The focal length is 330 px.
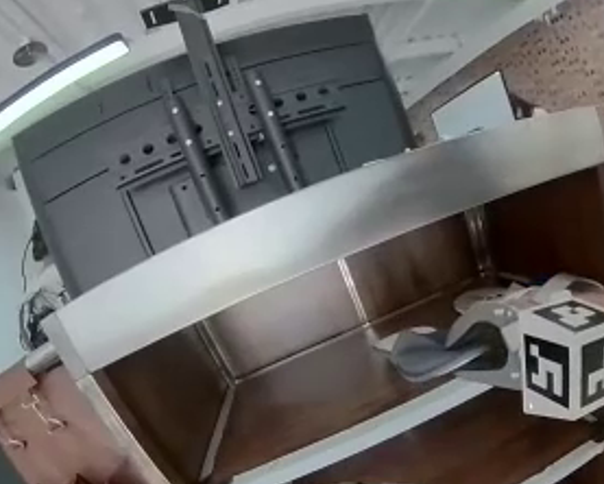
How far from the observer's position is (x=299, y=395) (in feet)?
1.846

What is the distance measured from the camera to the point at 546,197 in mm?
508

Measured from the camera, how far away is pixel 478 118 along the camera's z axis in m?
2.753

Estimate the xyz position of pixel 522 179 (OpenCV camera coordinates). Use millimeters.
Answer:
(251, -85, 342)

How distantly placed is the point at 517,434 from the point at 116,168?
120.9 centimetres

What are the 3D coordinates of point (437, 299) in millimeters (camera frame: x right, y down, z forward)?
(329, 133, 753)

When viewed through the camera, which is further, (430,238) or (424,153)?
(430,238)

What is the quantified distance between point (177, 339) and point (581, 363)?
0.657 meters

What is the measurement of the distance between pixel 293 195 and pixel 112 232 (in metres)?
0.805

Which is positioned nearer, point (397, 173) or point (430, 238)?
point (397, 173)

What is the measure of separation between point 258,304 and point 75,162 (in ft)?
2.267

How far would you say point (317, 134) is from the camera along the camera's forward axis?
103.3 centimetres

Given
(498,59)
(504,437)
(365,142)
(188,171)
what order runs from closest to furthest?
(504,437), (188,171), (365,142), (498,59)

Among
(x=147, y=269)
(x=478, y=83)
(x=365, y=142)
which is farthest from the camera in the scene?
(x=478, y=83)

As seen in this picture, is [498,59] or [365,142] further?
[498,59]

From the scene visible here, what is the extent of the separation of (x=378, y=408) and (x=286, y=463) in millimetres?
152

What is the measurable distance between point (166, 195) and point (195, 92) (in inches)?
11.53

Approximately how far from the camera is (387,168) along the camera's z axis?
33.3 centimetres

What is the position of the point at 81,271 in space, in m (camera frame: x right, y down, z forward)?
(-0.654, 0.058, 0.927)

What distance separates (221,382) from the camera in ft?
2.397

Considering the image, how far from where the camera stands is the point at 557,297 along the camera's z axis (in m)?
0.236

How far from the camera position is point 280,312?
775mm

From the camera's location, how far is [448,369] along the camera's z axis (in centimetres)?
33.1
